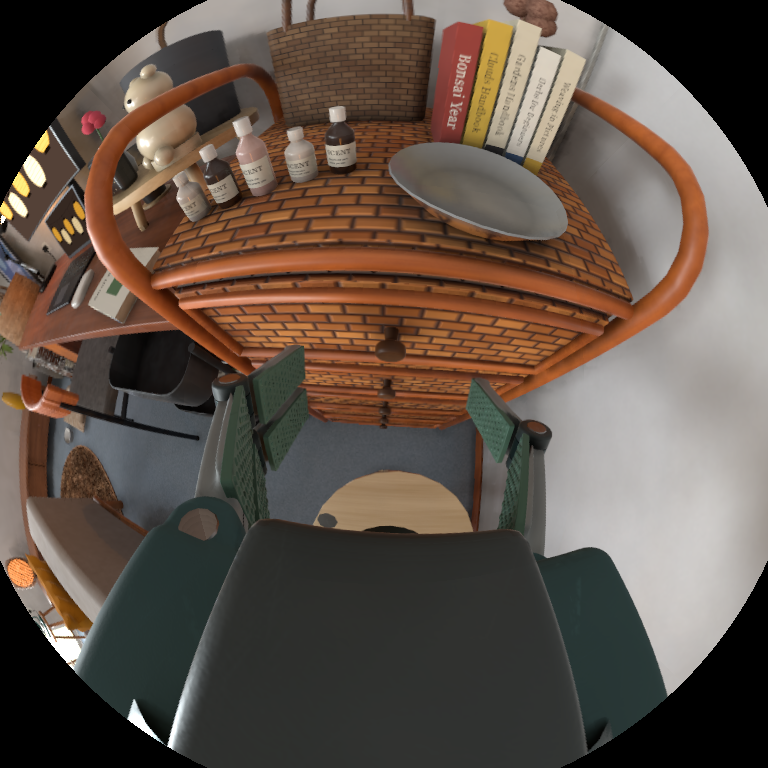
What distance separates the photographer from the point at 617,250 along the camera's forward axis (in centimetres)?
25.3

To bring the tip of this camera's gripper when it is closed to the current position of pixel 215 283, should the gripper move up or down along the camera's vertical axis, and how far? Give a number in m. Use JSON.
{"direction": "up", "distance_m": 0.087}

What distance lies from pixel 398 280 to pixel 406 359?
0.389ft

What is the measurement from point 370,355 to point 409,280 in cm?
12.0

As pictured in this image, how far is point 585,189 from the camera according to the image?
28.3cm

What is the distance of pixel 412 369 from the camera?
30.7 centimetres

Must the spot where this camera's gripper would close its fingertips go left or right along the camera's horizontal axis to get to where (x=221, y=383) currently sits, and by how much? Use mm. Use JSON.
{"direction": "left", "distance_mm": 81}

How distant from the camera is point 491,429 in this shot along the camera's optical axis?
14.3cm

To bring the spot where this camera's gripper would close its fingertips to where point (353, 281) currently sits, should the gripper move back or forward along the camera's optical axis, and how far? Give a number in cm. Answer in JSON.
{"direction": "back", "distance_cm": 2.0}

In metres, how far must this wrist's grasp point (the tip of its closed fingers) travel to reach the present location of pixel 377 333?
0.074

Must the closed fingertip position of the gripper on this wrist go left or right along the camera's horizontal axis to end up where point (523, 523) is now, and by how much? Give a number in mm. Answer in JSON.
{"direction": "right", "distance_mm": 42}

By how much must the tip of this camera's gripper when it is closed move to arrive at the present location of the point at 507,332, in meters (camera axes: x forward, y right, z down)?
(0.026, 0.105, -0.054)

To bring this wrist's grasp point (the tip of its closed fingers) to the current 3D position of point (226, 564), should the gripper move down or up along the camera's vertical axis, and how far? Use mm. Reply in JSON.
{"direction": "down", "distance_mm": 24}

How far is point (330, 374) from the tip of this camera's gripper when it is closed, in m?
0.198

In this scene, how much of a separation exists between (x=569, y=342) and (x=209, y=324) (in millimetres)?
347

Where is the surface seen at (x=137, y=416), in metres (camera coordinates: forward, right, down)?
(0.919, -1.346, 0.178)

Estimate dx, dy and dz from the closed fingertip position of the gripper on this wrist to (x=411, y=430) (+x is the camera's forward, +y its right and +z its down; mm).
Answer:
(762, 101, 165)

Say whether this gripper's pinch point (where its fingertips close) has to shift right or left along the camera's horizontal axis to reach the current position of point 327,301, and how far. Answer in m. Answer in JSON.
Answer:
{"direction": "left", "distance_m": 0.040}

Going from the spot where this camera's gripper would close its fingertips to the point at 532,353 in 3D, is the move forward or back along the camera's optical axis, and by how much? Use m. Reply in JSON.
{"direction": "forward", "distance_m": 0.061}

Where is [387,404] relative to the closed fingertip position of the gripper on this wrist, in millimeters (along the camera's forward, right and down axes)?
(334, 5, 32)
